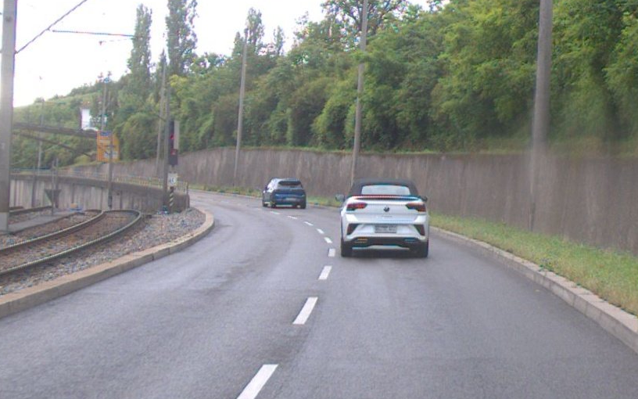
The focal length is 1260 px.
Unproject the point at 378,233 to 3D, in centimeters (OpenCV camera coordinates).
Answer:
(113, 62, 2427)

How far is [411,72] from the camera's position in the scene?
58.7 m

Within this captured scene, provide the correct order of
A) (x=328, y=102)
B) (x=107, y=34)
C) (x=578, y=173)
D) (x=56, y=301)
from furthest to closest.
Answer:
1. (x=328, y=102)
2. (x=107, y=34)
3. (x=578, y=173)
4. (x=56, y=301)

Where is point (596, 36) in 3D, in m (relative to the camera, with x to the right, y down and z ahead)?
(6.01, -3.38, 26.93)

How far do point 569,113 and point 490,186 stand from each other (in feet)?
14.5

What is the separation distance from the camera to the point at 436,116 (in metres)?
51.2

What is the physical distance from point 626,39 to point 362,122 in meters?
41.1

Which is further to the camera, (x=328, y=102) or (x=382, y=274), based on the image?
(x=328, y=102)

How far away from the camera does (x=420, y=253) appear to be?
24803 mm

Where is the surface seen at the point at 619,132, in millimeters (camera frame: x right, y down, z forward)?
(7035, -1487, 29044)

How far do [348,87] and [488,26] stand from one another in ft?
105

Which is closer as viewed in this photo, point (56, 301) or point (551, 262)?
point (56, 301)

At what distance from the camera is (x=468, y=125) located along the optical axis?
163 feet

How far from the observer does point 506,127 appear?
44.4m

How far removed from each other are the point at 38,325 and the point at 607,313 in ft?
19.5

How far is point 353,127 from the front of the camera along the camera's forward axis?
6811cm

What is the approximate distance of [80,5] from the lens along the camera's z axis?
1349 inches

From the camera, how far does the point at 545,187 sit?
28669 millimetres

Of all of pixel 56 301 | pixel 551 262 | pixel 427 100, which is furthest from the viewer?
pixel 427 100

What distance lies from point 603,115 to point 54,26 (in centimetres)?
1464

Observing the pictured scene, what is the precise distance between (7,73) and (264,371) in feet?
83.3

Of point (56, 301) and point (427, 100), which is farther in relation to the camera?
point (427, 100)

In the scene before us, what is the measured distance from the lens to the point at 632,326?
1189 cm
